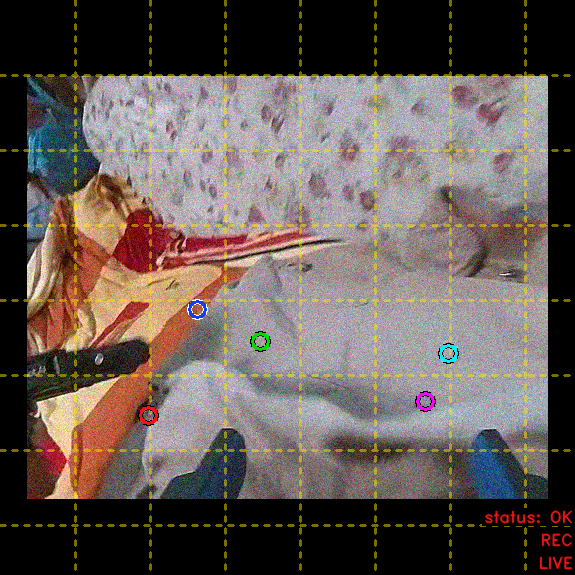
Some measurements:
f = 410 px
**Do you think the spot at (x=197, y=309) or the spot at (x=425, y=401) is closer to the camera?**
Should be the spot at (x=425, y=401).

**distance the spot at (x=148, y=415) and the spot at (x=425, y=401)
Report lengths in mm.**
Looks like 233 mm.

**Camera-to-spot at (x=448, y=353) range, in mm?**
Approximately 267 mm.

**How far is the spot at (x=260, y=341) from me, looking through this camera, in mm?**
The spot at (x=260, y=341) sits about 352 mm away.

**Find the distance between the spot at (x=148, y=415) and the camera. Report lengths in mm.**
Depth: 332 mm.

